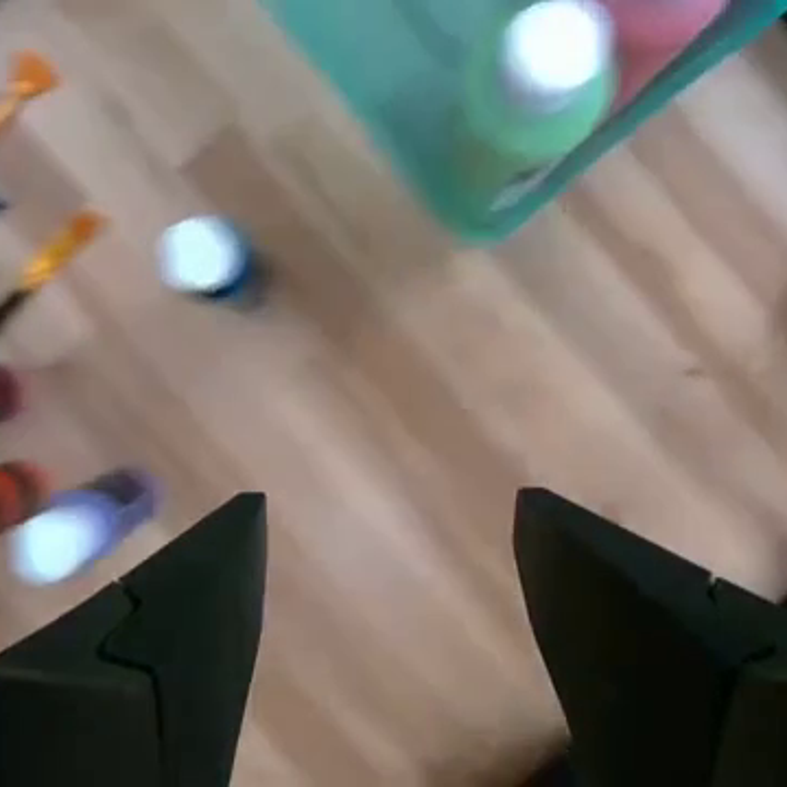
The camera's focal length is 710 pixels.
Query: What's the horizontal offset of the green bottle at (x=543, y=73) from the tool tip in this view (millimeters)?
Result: 47 mm right
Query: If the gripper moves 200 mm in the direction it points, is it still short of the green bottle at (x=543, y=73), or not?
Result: no
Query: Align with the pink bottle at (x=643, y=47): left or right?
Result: right
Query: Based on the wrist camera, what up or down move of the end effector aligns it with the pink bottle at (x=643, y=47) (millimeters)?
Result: 81 mm up
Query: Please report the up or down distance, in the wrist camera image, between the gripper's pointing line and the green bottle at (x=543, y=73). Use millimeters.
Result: 70 mm up
